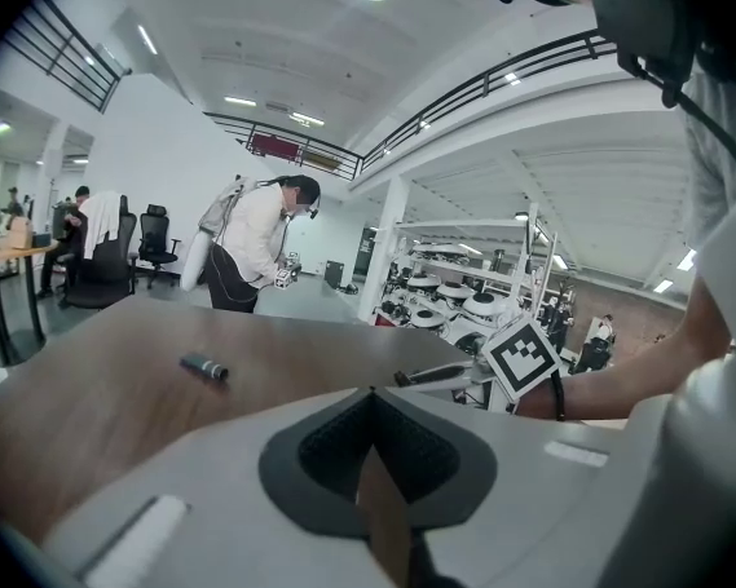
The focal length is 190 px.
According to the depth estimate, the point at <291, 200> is 1.02 m from the camera.
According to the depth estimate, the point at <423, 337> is 0.79 m from the camera.
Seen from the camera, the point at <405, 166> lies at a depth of 2.43 m.
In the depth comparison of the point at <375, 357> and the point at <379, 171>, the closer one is the point at <375, 357>.
